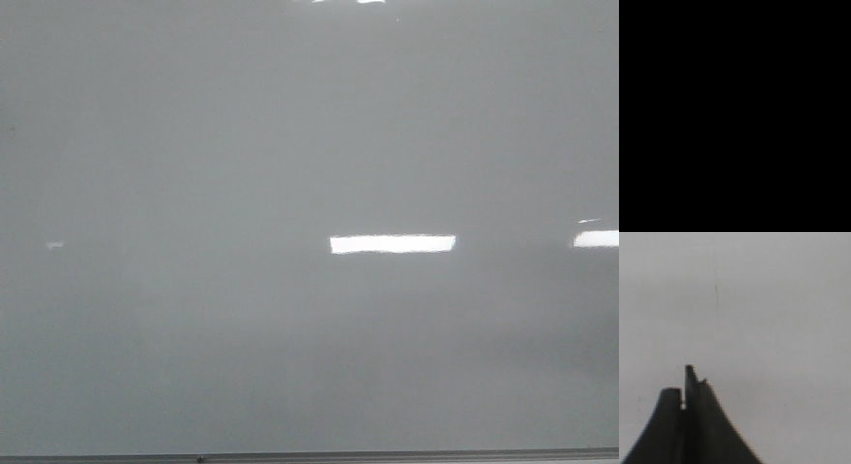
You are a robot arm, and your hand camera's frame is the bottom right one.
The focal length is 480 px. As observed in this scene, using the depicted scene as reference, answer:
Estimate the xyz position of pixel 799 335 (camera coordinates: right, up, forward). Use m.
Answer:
(0.040, 0.008, 0.310)

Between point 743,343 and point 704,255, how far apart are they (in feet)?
0.20

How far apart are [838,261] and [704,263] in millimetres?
82

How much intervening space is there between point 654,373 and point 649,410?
0.084 feet

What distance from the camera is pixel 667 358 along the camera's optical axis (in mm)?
311

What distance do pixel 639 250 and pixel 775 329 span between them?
0.327 ft

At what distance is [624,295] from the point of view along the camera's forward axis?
0.30 metres

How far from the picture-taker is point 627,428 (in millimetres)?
322

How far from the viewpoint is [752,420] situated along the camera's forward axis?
12.70 inches

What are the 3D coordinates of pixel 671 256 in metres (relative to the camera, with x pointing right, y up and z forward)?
(-0.040, 0.058, 0.299)

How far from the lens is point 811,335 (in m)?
0.31

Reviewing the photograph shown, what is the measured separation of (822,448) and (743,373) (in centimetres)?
7.0

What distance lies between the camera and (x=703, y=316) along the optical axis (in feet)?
1.00

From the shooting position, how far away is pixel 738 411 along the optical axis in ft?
1.05

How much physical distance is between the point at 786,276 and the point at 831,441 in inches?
4.31

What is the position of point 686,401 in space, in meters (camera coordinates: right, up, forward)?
(-0.011, -0.012, 0.111)

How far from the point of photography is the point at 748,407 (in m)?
0.32

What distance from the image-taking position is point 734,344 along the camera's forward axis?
0.31 metres
